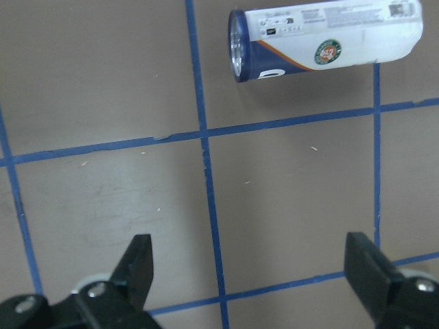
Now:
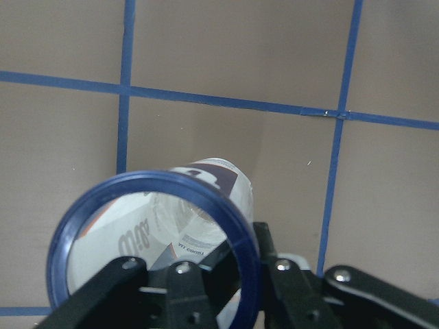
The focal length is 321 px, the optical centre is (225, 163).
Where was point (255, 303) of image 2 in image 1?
moved
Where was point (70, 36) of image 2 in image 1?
out of view
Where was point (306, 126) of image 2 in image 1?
out of view
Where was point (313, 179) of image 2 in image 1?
out of view
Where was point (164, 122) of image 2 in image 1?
out of view
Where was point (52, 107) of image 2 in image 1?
out of view
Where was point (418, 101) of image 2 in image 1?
out of view
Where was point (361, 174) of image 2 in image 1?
out of view
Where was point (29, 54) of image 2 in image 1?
out of view
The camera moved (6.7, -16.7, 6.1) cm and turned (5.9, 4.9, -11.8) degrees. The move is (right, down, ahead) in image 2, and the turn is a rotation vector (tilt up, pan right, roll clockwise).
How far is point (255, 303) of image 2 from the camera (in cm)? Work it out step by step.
Same point in image 1: it moved, so can't triangulate
Estimated depth ≈ 11.5 cm
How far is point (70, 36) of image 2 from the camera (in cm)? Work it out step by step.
Same point in image 1: out of view, so can't triangulate
Estimated depth ≈ 31.3 cm
